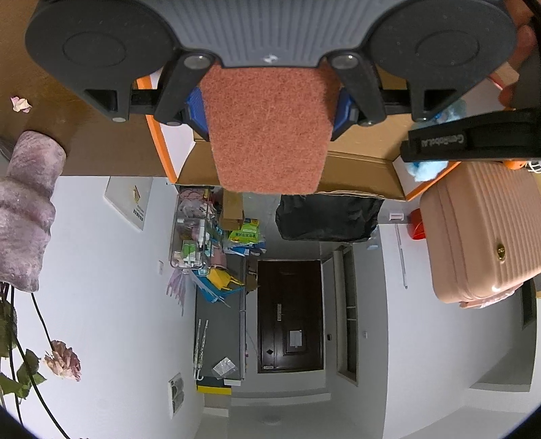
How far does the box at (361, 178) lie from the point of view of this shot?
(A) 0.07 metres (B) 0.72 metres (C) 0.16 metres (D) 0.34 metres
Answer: D
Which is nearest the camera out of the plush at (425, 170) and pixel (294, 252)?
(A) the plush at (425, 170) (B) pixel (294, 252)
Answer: A
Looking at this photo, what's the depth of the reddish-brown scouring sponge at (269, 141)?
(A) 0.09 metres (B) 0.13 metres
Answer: B
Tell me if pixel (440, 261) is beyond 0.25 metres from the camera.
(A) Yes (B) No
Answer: A
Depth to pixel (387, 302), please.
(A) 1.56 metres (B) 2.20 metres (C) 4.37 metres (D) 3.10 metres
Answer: B
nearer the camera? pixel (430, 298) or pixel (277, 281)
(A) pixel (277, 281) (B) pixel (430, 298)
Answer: B
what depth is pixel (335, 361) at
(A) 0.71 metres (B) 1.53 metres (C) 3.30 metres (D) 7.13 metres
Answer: C
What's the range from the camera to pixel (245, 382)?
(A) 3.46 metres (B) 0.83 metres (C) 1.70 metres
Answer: A
